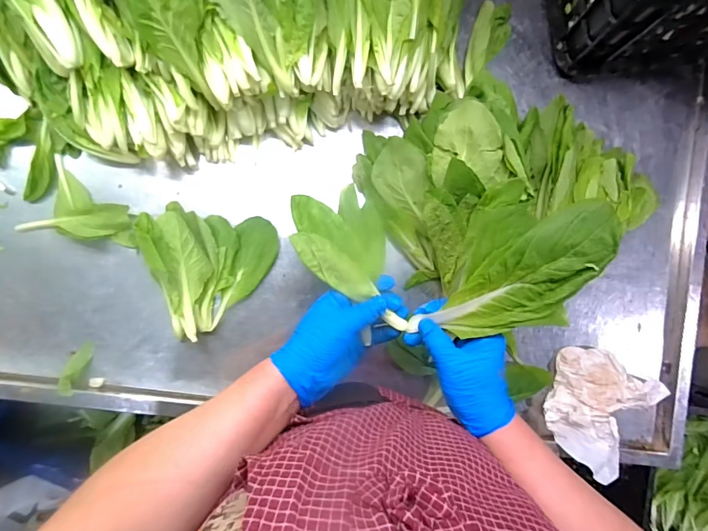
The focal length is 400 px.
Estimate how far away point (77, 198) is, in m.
0.496
